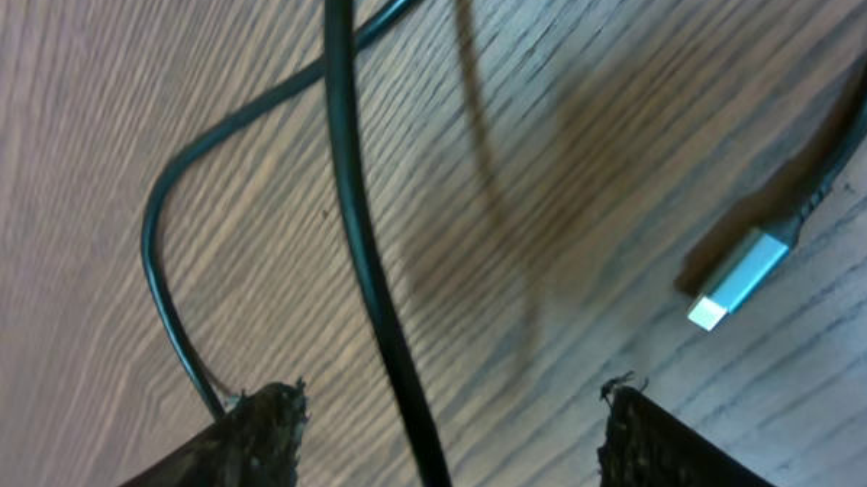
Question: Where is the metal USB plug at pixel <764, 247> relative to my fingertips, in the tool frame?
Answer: Right 7.0 centimeters, up 2.4 centimeters, forward 2.5 centimeters

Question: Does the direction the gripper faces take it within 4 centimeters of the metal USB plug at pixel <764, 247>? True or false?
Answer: False

